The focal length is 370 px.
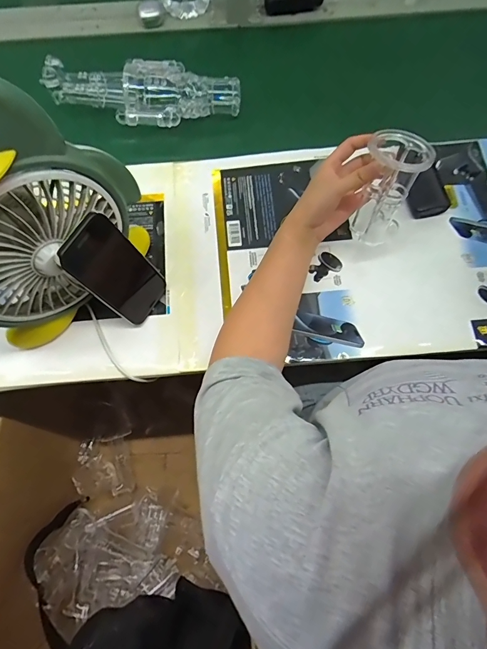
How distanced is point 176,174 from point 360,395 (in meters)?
0.443

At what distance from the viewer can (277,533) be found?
0.186 metres

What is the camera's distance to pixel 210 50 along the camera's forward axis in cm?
73.5

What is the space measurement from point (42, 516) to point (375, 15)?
1089mm

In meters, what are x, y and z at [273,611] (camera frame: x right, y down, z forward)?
(0.014, 0.130, 0.169)

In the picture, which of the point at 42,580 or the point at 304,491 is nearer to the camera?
the point at 304,491

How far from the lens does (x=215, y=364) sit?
0.419 metres

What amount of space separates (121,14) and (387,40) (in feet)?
1.640

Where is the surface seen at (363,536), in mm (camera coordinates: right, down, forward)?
(57, 101, 176)

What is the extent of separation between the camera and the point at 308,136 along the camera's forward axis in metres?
0.940

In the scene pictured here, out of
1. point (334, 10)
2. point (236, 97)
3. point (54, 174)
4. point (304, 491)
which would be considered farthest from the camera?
point (334, 10)

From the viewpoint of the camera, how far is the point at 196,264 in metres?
0.538

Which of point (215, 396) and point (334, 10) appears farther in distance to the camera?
point (334, 10)

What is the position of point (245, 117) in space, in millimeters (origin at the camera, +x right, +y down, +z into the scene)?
(5, -498, 894)

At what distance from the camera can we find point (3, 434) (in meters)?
0.596

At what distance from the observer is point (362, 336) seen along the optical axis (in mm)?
501

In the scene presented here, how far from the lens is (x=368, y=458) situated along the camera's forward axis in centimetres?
21.9

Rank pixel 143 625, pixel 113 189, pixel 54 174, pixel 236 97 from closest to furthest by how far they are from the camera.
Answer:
pixel 54 174
pixel 113 189
pixel 143 625
pixel 236 97

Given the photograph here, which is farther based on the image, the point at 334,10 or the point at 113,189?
the point at 334,10

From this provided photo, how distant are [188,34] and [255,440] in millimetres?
784

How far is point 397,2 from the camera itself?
0.676 metres

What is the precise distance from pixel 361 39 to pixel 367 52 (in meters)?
0.037

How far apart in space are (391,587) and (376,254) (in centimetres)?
43.7
